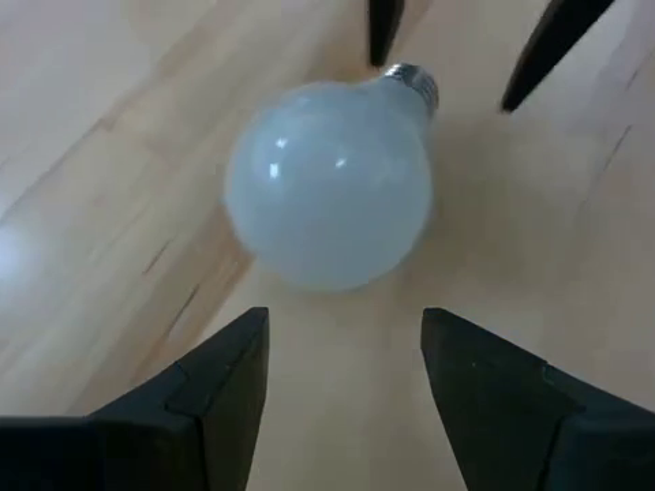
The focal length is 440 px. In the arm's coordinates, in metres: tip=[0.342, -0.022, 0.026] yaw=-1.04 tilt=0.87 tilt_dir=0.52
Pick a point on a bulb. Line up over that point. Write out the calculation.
Bulb: pixel (328, 188)
Where the gripper would land: (338, 360)
Gap right in the image ~ -0.005 m
Gap up in the image ~ 0.027 m
Image right, in the arm's axes = (cos(yaw), sin(yaw)) = (cos(-1.04), sin(-1.04)) = (0.506, -0.862)
Image up, in the arm's axes = (-sin(yaw), cos(yaw)) = (0.862, 0.506)
Move = gap right * image right + gap up * image up = -0.005 * (0.506, -0.862) + 0.027 * (0.862, 0.506) = (0.021, 0.018) m
Target = tip + move = (0.342, -0.022) + (0.021, 0.018) = (0.363, -0.004) m
Length of the move = sqrt(0.021**2 + 0.018**2) = 0.028 m
Lined up already (within 0.02 m)? 0.028 >= 0.02, so no
